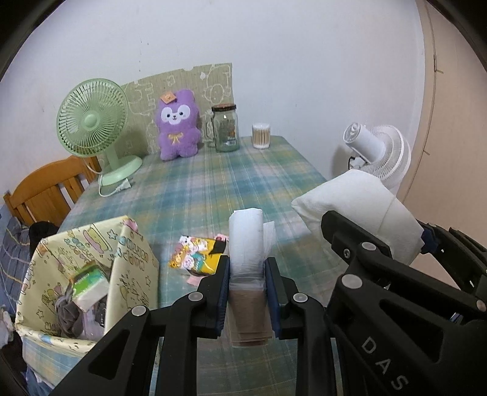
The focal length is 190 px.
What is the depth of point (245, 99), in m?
0.553
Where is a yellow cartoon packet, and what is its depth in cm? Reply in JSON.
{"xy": [194, 254], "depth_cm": 22.5}
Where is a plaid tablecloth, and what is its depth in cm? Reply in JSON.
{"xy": [231, 182], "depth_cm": 41.1}
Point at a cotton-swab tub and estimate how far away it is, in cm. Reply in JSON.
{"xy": [261, 135], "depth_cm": 52.9}
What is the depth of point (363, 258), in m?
0.061
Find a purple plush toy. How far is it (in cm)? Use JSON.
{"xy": [178, 132], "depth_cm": 48.8}
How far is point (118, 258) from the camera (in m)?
0.142
